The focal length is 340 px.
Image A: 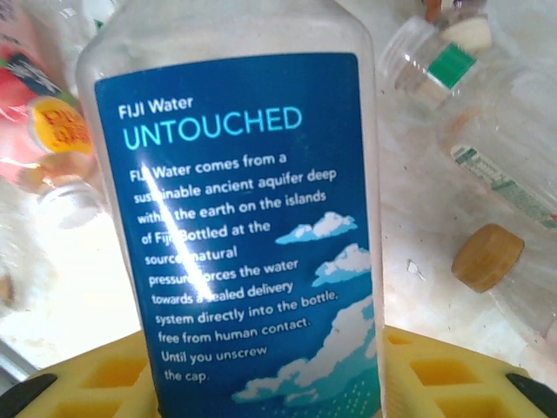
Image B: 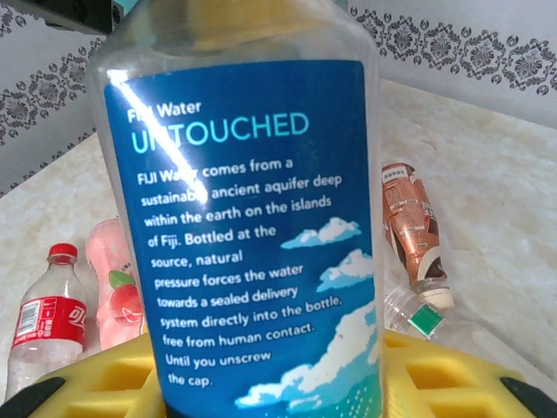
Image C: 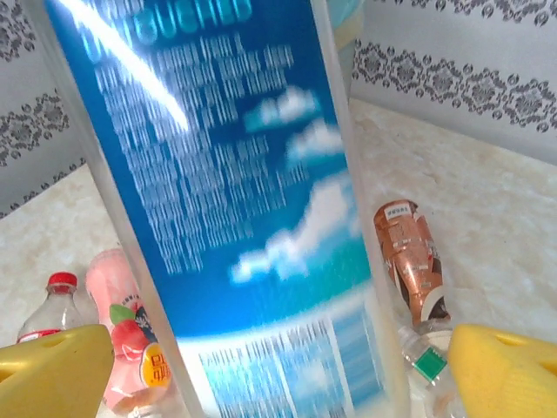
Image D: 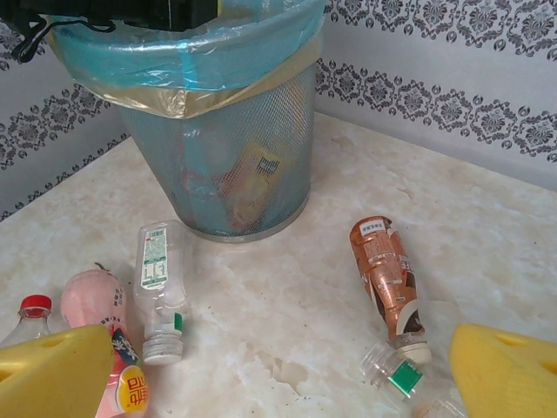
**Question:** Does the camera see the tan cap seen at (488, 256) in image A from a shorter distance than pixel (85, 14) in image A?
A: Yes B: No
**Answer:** A

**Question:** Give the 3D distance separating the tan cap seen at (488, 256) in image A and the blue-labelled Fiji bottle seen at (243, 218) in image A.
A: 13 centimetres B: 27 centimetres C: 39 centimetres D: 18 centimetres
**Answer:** D

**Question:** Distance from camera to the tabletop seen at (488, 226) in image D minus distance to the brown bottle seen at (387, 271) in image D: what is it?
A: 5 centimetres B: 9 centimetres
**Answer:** B

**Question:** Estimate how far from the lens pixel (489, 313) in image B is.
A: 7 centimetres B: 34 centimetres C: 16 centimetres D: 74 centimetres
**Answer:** B

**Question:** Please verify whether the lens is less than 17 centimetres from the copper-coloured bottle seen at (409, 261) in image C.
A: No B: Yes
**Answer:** A

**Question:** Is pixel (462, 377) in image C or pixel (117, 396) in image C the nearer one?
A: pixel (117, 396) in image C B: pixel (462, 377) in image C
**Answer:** B

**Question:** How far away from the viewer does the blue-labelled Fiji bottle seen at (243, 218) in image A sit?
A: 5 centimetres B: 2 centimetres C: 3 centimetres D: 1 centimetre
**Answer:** A

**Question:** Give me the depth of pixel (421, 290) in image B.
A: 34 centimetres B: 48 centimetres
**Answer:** A

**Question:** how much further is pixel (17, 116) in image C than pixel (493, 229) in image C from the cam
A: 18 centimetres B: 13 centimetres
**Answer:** B

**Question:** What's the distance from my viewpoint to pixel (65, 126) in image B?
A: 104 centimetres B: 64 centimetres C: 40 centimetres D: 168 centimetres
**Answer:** B

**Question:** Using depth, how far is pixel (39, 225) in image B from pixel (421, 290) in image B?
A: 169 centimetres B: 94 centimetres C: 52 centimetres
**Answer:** C

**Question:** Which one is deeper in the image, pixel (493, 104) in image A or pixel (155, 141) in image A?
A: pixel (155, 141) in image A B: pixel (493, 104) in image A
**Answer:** B

